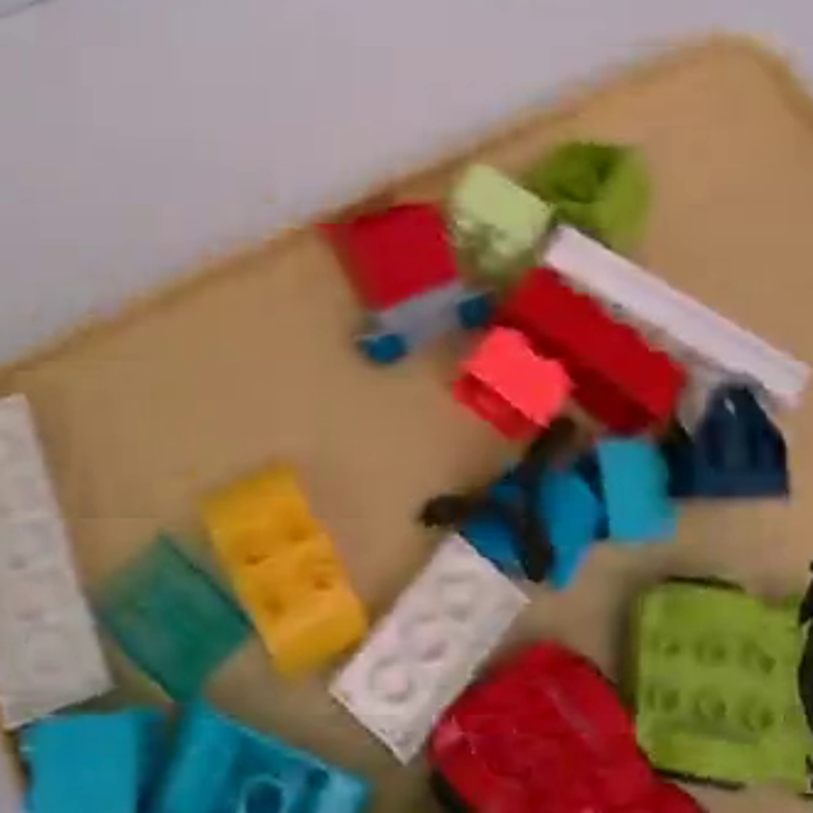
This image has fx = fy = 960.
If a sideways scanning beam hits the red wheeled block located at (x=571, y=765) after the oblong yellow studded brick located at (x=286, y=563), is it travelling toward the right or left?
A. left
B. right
B
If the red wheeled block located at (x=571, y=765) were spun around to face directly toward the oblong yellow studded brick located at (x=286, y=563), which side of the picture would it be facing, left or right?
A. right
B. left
B
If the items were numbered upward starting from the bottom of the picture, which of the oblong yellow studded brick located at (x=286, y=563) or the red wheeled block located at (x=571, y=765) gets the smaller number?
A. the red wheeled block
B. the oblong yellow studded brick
A
